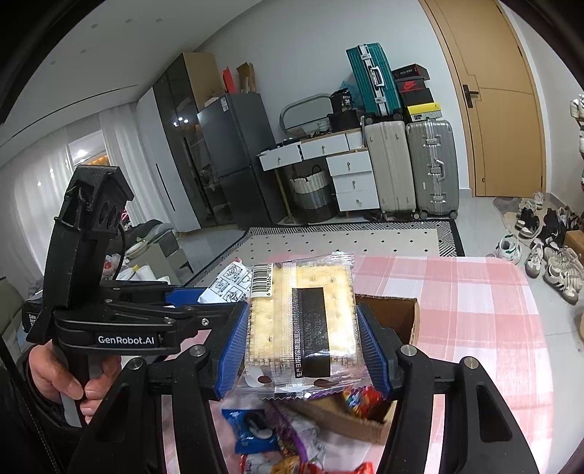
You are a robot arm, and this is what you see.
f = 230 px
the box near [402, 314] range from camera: 27.9 centimeters
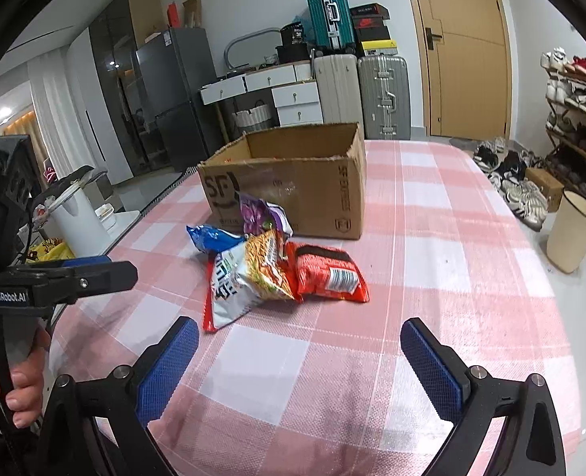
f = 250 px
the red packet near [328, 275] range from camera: 22.1 centimeters
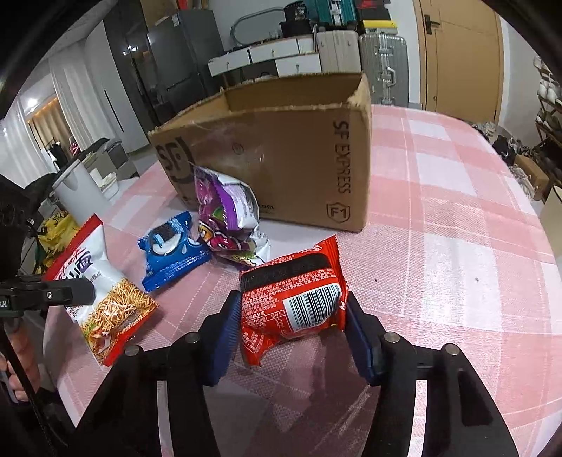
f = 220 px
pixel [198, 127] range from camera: 14.7 centimeters
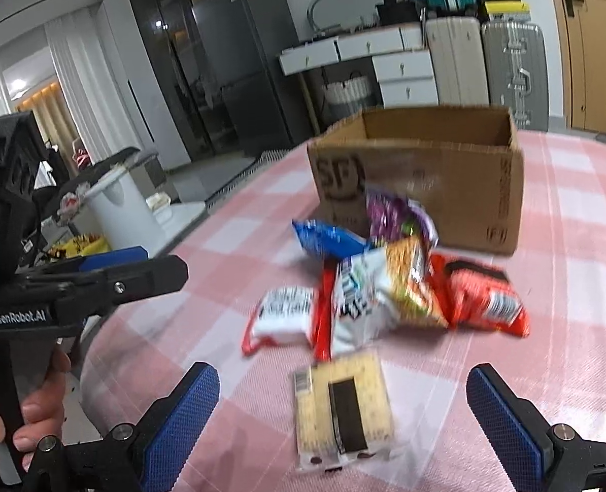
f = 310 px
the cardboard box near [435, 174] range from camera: 25.5 centimeters
